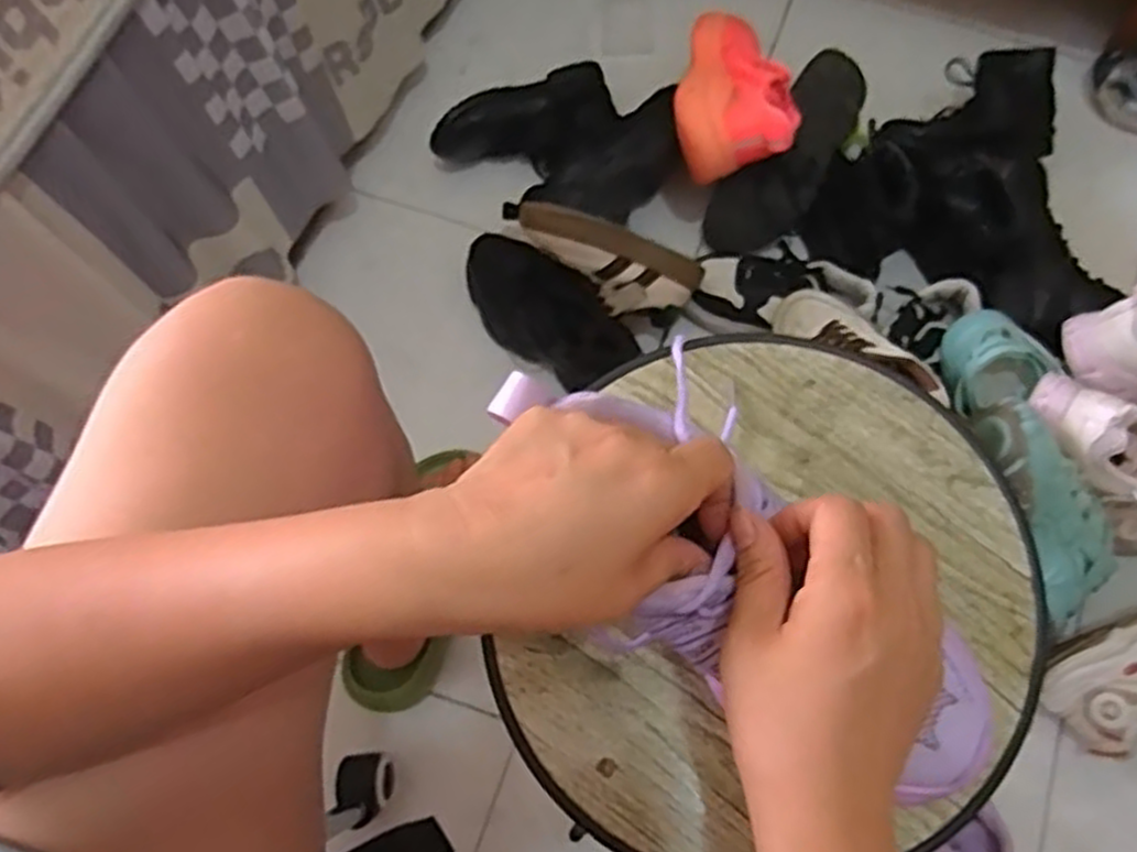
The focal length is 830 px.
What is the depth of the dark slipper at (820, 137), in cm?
91.2
